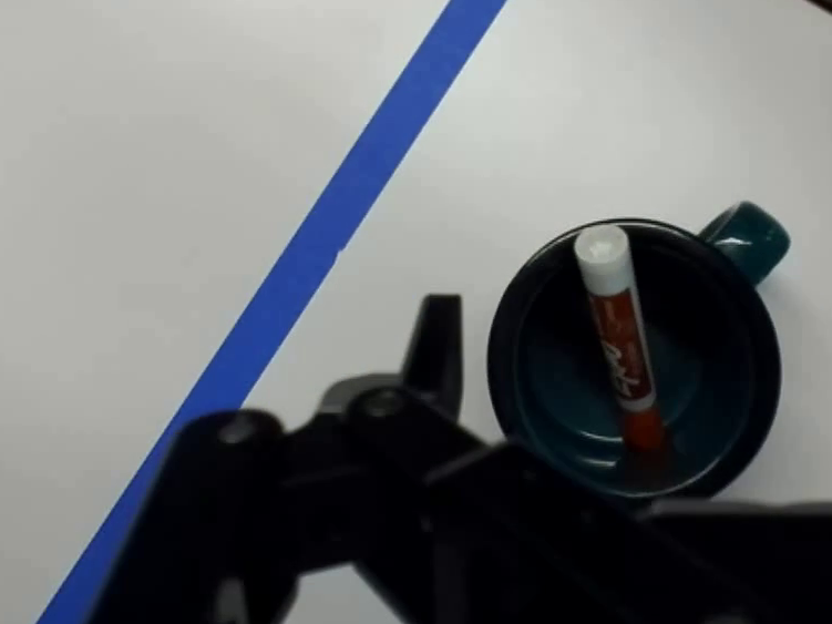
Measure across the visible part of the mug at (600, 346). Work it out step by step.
Real size ~ 10.1 cm
Endpoints: (488, 339), (779, 358)
Size in the image = sqrt((779 - 488)**2 + (358 - 339)**2) = 292 px
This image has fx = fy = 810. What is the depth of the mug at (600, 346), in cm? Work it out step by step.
Depth = focal length * real size / size in the image = 810 * 10.1 / 292 = 28.0 cm
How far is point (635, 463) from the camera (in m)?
0.330
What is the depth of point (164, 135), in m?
0.392
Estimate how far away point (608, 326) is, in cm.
29.2
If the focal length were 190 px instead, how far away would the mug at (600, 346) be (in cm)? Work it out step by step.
Depth = focal length * real size / size in the image = 190 * 10.1 / 292 = 6.6 cm
